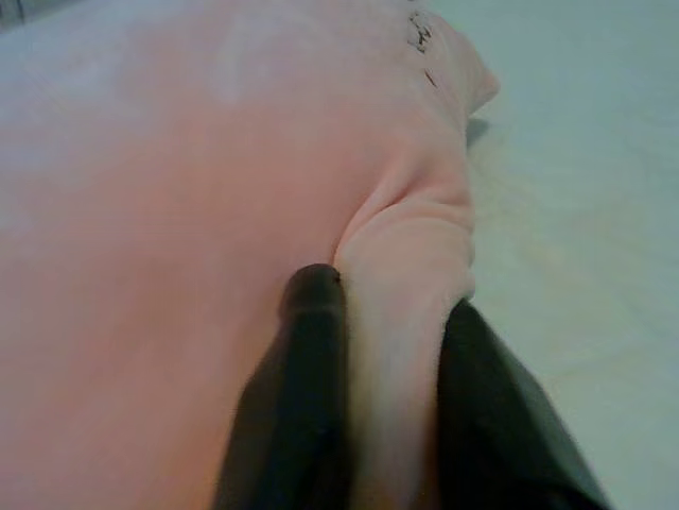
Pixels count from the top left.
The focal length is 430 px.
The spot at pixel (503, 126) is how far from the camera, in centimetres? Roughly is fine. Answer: Its depth is about 34 cm.
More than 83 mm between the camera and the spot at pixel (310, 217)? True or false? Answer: true
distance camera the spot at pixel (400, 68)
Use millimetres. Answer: Estimated at 159 mm.
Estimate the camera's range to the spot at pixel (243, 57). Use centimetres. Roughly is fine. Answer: Estimated at 13 cm.
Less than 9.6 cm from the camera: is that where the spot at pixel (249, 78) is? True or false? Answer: false
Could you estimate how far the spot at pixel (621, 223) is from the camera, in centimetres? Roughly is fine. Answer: Its depth is about 26 cm.
